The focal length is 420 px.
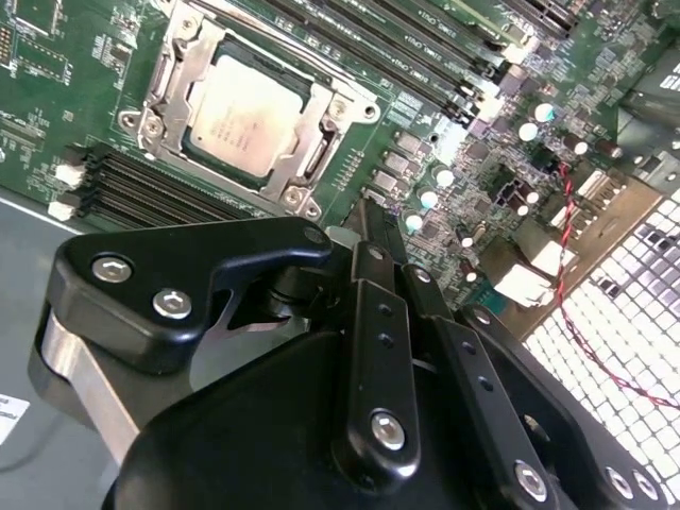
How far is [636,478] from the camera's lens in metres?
0.082

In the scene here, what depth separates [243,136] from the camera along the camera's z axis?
18.6cm

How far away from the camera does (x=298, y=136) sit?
18.6 centimetres

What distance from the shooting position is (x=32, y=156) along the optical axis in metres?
0.200

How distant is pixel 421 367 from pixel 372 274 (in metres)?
0.028

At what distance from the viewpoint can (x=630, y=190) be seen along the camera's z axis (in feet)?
0.599

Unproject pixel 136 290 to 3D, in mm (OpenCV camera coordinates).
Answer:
(-34, 6, 71)

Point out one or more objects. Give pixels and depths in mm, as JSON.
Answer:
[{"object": "thin silvery frame cpu cover", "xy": [324, 133], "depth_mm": 188}]

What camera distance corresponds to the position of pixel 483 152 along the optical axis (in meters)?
0.195

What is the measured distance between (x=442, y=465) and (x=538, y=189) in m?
0.170

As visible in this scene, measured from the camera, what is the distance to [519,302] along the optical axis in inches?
8.01

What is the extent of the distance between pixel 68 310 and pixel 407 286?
80mm

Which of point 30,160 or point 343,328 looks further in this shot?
point 30,160

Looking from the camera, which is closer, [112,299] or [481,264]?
[112,299]

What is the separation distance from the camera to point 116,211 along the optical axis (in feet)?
0.692

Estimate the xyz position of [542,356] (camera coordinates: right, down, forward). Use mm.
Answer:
(93, 48, 191)

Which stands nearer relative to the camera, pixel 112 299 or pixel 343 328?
pixel 112 299
